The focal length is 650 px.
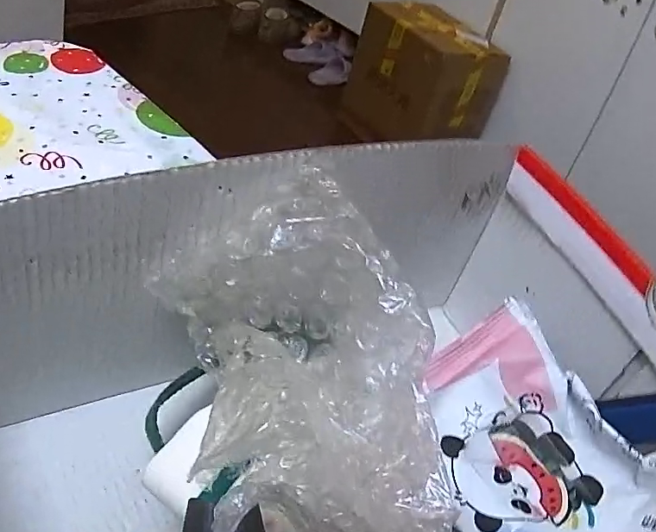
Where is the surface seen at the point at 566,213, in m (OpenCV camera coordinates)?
(0.105, -0.025, 0.270)

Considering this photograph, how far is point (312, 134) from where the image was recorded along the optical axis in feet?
6.516

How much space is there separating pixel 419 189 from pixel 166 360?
5.04 inches

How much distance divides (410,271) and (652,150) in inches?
61.67

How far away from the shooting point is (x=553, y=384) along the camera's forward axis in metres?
0.222

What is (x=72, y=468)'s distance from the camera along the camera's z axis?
22.6 centimetres

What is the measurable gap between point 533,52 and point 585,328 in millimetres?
1712

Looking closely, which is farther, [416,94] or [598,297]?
[416,94]

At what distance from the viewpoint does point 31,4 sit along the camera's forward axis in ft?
3.673

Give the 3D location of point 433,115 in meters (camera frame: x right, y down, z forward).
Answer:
(0.303, -0.424, 1.775)

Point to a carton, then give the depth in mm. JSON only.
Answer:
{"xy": [426, 71], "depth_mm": 1725}

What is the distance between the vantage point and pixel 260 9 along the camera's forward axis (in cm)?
245.0

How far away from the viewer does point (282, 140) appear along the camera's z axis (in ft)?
6.264

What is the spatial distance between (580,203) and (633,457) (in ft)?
0.368

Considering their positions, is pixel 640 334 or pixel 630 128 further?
pixel 630 128

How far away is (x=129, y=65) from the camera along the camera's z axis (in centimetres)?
205.1

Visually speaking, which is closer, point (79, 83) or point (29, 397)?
point (29, 397)

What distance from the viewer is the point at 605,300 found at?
257 millimetres
